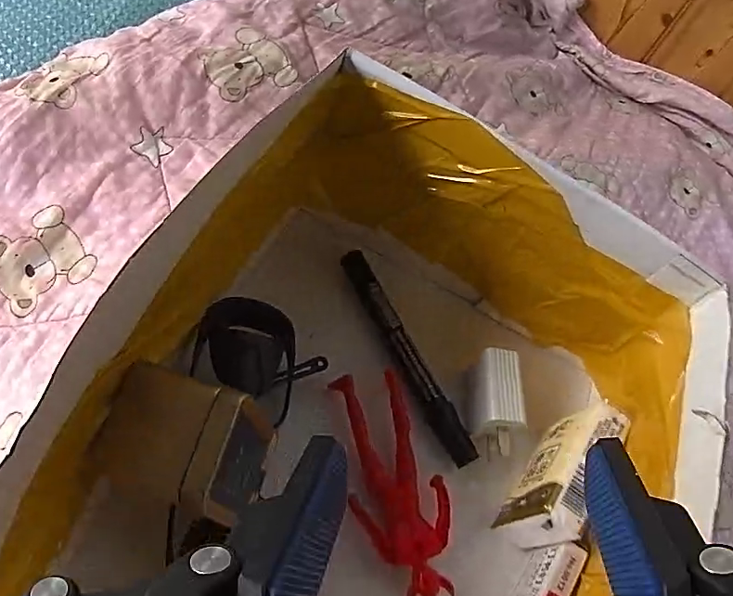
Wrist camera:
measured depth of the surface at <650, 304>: 28 cm
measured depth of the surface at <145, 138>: 32 cm
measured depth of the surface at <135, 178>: 32 cm
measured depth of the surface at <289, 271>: 32 cm
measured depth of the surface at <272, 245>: 32 cm
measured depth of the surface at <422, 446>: 29 cm
